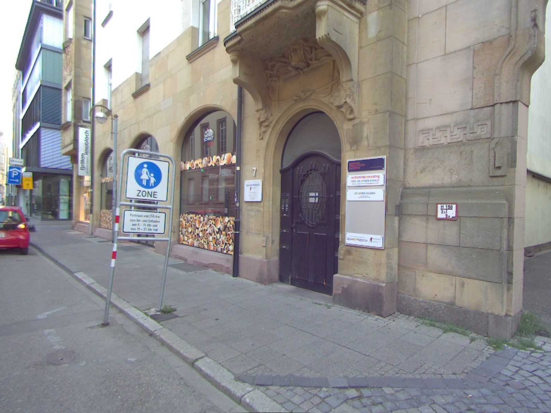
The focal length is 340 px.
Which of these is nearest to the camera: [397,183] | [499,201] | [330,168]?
[499,201]

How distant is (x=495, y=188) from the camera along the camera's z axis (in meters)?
3.83

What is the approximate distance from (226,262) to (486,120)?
527 cm

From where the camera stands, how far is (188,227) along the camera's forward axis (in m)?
9.00

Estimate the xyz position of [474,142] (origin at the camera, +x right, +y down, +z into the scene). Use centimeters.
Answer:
(234, -72, 400)

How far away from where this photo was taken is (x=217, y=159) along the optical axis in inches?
313

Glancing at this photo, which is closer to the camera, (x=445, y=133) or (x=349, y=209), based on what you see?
(x=445, y=133)

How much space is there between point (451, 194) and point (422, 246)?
28.6 inches

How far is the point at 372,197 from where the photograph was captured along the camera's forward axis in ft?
15.0

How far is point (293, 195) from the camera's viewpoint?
20.6 feet

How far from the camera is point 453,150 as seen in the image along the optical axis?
4.20m

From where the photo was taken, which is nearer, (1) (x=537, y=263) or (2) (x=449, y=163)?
(2) (x=449, y=163)

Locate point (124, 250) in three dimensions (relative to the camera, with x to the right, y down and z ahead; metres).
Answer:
(-4.46, 1.25, 9.98)

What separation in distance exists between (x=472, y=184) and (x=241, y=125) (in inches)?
173

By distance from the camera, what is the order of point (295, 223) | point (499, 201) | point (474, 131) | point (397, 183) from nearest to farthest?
1. point (499, 201)
2. point (474, 131)
3. point (397, 183)
4. point (295, 223)

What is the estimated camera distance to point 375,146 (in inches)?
179

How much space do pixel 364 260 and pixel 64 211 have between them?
103ft

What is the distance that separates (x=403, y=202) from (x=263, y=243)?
272cm

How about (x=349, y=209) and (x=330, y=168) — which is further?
(x=349, y=209)

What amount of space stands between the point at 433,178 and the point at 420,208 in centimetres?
41

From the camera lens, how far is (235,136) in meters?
6.82

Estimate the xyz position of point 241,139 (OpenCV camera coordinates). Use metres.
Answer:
(-0.68, -1.31, 6.87)

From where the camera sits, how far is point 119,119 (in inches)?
504
